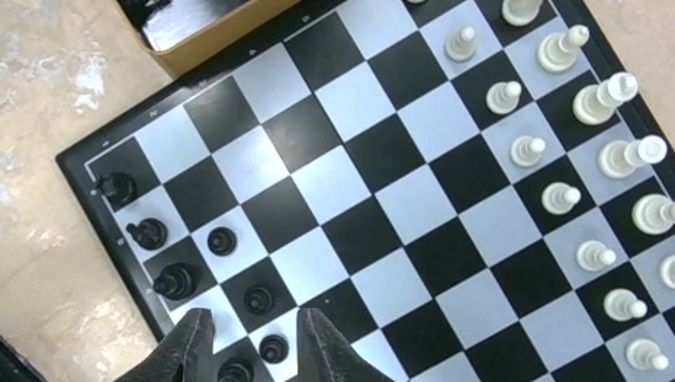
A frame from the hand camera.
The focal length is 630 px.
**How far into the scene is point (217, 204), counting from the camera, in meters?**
0.34 meters

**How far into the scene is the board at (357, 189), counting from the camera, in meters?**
0.34 meters

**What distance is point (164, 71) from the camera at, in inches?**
14 inches

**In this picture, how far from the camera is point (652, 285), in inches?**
13 inches

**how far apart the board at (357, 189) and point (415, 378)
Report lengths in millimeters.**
104 millimeters

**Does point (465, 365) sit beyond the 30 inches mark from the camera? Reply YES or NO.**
NO

